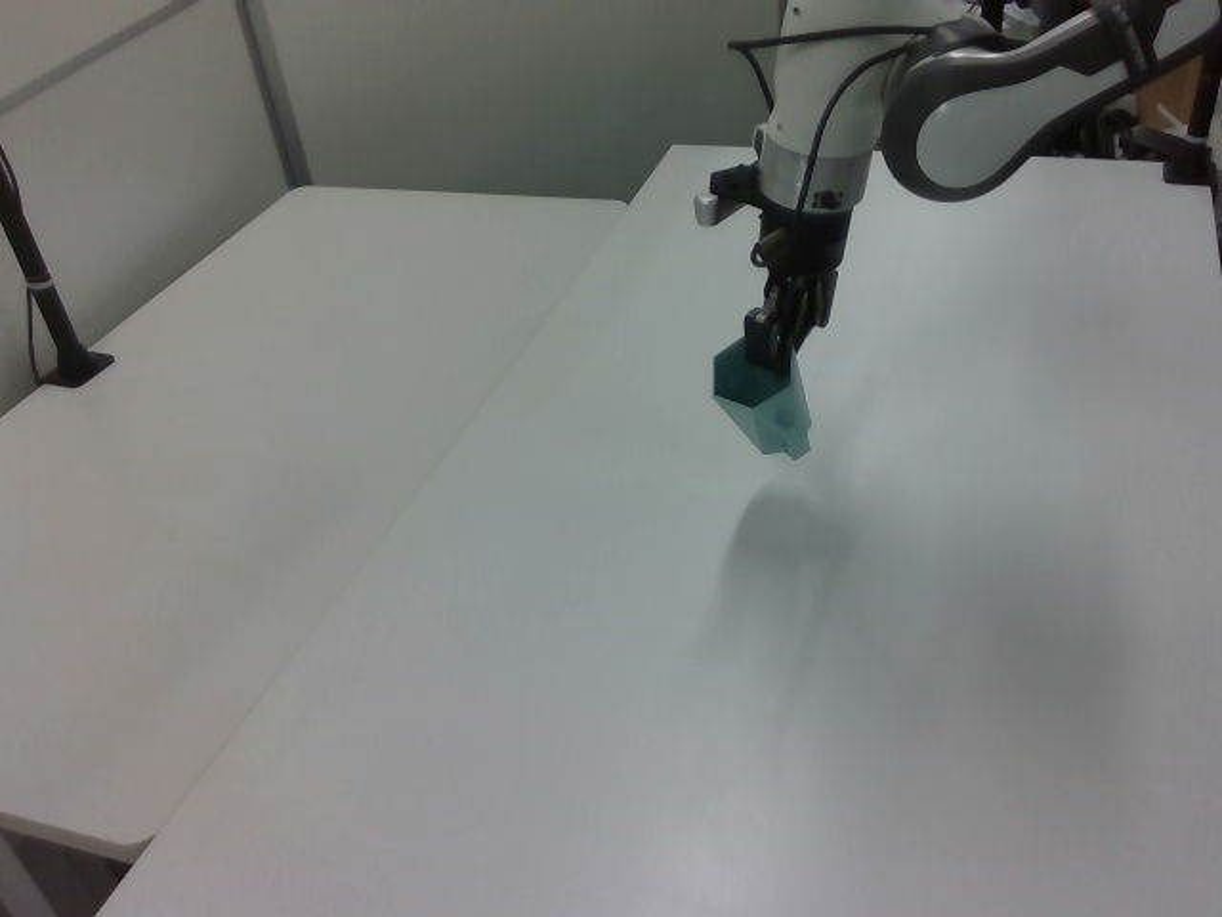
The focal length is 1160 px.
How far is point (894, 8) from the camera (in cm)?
85.4
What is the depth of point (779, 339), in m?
1.019
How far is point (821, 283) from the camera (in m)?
1.025
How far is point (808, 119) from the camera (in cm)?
89.5
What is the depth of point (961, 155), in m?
0.802
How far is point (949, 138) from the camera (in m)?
0.797
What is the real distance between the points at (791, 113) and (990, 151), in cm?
16.7
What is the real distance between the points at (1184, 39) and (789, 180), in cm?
29.0
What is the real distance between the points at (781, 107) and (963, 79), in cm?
16.1
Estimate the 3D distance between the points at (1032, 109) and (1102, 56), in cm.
5.3
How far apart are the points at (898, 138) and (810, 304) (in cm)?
23.3
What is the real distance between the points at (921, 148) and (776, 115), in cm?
15.3
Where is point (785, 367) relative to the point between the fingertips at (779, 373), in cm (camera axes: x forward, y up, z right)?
-1.7, 0.4, 0.3
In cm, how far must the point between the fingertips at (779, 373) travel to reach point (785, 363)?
2.0
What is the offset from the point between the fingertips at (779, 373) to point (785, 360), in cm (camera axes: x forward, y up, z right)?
-2.1, 1.1, 0.2
